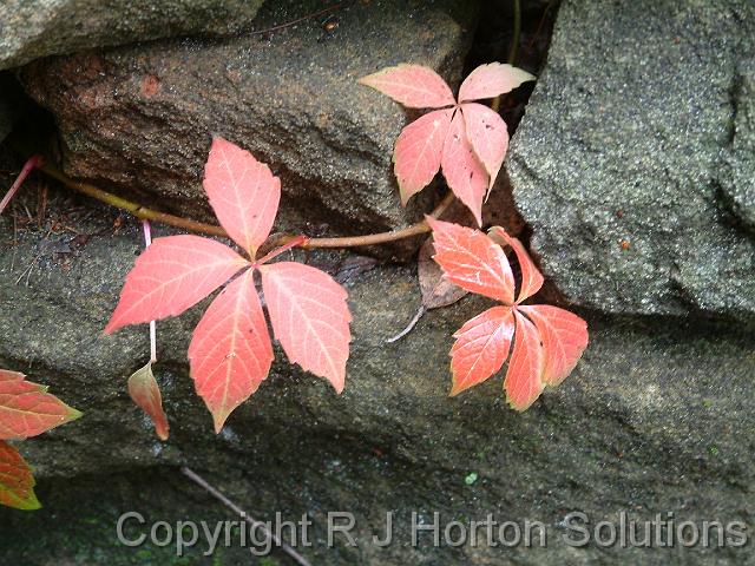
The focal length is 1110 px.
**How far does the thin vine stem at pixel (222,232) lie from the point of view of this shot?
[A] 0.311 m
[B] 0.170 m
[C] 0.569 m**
C

